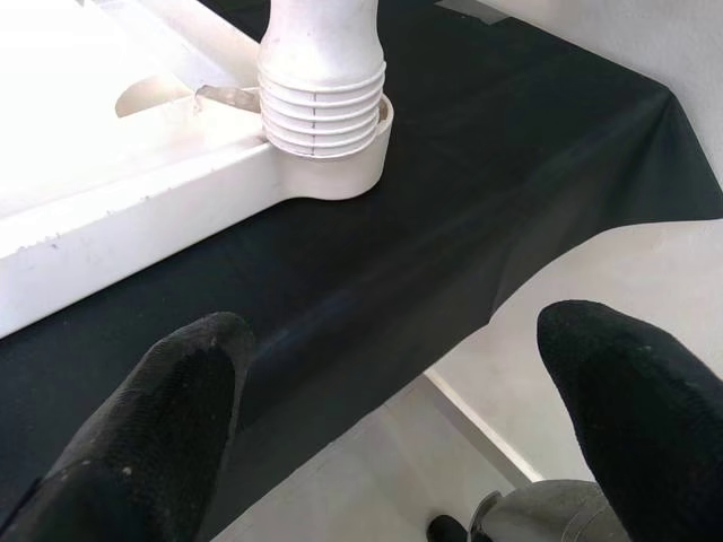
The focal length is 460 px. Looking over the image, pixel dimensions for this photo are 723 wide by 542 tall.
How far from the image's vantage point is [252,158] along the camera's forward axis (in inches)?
8.23

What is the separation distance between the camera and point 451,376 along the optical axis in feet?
2.844

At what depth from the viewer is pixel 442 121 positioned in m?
0.312

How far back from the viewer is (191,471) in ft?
0.224

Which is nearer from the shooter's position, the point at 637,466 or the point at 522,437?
the point at 637,466

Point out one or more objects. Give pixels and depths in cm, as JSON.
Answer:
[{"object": "corner socket", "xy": [327, 163], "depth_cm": 22.6}]

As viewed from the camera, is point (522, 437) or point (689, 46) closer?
point (689, 46)

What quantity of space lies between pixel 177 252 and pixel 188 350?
0.155 meters

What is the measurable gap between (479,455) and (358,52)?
2.748 feet

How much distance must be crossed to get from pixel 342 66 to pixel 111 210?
109mm

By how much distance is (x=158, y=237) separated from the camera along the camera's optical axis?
20.3 centimetres

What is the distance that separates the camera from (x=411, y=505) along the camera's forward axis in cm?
82.6

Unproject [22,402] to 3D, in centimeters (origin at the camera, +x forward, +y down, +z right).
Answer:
(16.6, 4.7, -12.6)

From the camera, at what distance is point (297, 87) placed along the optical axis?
194 mm

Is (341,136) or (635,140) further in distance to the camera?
(635,140)

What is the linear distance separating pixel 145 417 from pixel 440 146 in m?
0.262

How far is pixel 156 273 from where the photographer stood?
0.209 meters

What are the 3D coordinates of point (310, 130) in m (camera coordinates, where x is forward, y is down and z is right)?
(0.208, -0.064, -0.027)
